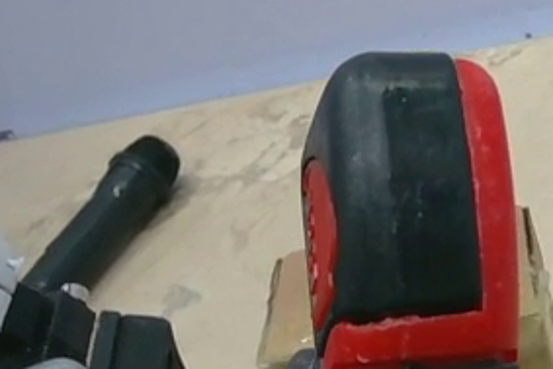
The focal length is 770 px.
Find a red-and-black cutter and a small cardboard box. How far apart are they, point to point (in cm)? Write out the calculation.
Red-and-black cutter: at (409, 207), depth ≈ 6.7 cm
Small cardboard box: at (288, 325), depth ≈ 30.8 cm
Gap across the image ≈ 5.0 cm
Depth gap = 30.8 − 6.7 = 24.1 cm
Straight-line distance = √(gap across the image² + depth gap²) = √(5.0² + 24.1²) = 24.6 cm
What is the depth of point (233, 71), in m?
0.704
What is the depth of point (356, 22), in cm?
65.3
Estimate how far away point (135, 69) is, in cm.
72.6
